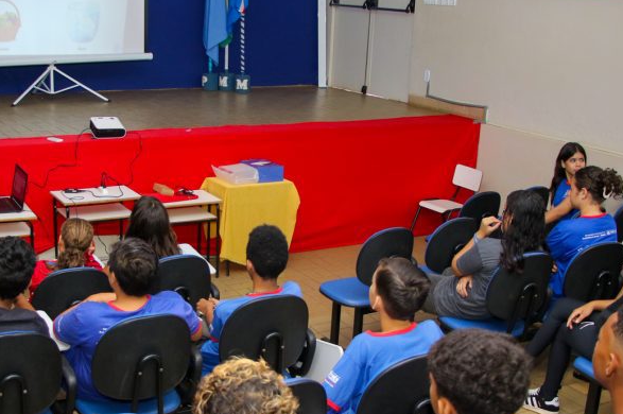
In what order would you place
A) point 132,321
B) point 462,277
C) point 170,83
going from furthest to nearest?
point 170,83 > point 462,277 > point 132,321

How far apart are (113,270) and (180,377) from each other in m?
0.52

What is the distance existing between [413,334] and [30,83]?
7.05 m

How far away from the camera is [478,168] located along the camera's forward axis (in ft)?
26.4

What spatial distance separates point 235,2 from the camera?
9.40m

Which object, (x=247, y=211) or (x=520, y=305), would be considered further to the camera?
(x=247, y=211)

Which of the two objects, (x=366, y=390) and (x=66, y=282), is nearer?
(x=366, y=390)

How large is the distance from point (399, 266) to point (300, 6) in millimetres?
8004

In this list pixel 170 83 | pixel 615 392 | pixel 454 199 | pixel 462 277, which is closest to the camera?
pixel 615 392

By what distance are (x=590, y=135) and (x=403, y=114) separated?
6.01ft

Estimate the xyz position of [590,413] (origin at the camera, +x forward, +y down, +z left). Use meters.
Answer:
(3.90, 1.00, -1.35)

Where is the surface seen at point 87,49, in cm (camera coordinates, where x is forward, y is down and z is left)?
(846, -168, 238)

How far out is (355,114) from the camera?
8.06 meters

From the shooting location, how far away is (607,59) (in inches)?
271

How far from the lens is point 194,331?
10.9 feet

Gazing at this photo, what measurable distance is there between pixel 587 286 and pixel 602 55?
3.08m

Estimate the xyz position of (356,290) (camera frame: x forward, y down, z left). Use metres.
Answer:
(4.68, 0.49, -0.26)

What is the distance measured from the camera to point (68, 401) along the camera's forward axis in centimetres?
304

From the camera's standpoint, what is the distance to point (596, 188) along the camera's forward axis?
187 inches

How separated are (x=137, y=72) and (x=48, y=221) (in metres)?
3.91

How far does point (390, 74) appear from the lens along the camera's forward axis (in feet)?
30.5

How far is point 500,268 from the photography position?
13.6ft

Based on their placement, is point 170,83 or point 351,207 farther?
point 170,83
